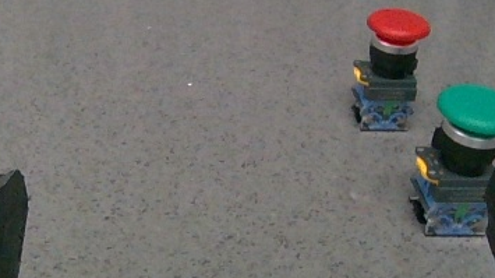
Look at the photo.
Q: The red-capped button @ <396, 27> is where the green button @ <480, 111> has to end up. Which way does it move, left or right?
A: Left
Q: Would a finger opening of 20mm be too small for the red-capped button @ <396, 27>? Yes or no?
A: Yes
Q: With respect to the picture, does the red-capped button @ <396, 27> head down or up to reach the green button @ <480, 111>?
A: Down
